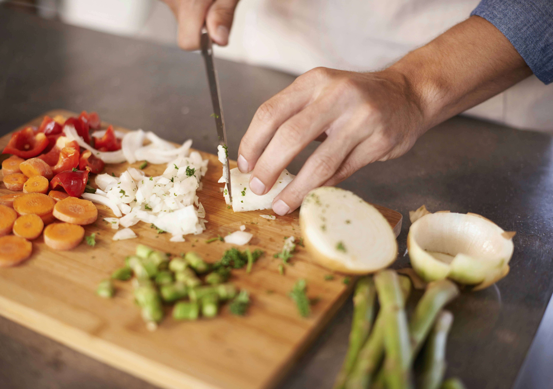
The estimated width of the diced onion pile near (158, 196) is 10cm.
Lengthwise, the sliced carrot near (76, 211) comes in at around 4cm.
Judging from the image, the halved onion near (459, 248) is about 8cm long.
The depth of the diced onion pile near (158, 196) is 51cm.
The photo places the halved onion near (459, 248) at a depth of 46cm.
